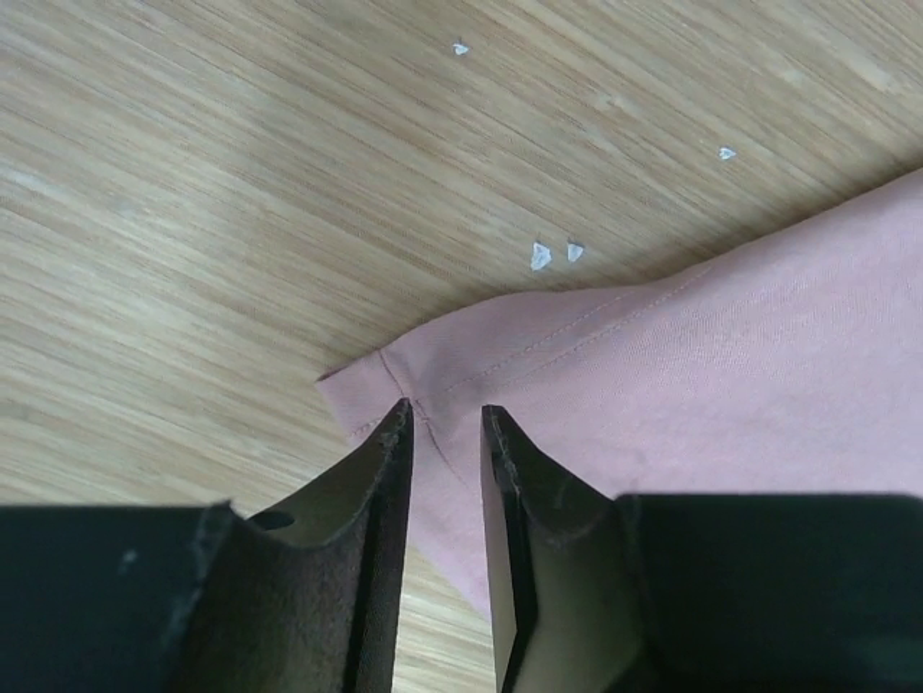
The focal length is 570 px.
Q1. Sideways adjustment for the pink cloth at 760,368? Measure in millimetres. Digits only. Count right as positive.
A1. 100

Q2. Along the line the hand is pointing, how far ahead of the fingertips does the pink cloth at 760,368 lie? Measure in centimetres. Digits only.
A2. 2.9

